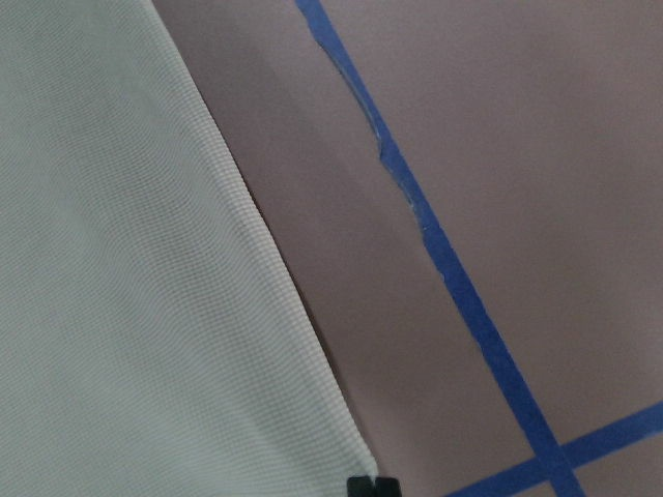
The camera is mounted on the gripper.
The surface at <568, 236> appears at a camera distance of 193 mm.
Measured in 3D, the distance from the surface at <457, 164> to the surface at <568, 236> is 53 mm.
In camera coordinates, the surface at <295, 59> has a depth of 219 mm.
